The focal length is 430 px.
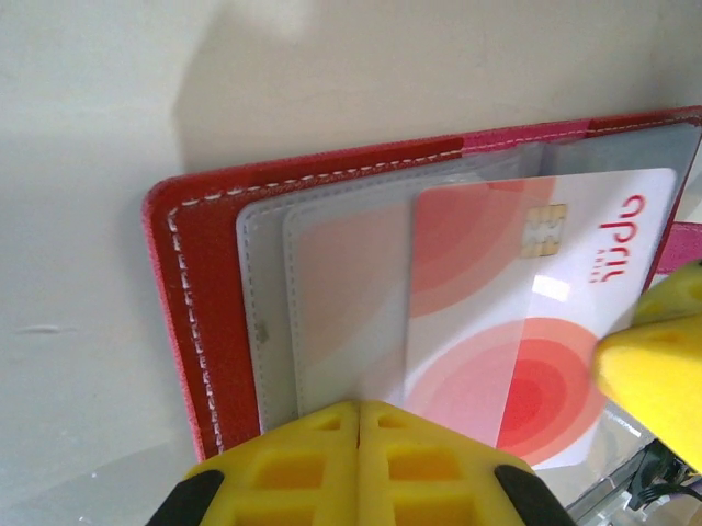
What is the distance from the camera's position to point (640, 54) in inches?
4.18

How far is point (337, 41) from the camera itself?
6.4cm

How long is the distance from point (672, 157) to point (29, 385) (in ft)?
0.503

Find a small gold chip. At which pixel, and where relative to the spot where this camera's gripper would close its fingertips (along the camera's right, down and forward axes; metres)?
(545, 228), offset (0.044, -0.043, 0.007)

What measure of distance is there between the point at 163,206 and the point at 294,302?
28mm

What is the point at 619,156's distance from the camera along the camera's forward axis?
107 mm

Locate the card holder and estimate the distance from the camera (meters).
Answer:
(187, 329), 0.067 meters

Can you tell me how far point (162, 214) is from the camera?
0.059 m

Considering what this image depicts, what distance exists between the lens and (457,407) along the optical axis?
11.2 cm

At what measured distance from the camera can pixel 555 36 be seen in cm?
8.8

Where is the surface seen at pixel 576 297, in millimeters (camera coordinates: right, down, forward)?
(61, 10, 116)

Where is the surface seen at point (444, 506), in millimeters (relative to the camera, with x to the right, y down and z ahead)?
(13, 33, 58)

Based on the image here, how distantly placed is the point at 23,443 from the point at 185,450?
26 millimetres

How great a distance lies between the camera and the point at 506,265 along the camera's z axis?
0.099 metres

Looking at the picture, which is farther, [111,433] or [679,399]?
[679,399]

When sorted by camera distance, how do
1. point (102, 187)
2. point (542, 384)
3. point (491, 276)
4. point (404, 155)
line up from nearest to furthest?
point (102, 187) → point (404, 155) → point (491, 276) → point (542, 384)

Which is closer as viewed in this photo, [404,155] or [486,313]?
[404,155]

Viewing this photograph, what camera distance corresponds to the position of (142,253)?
2.43 inches
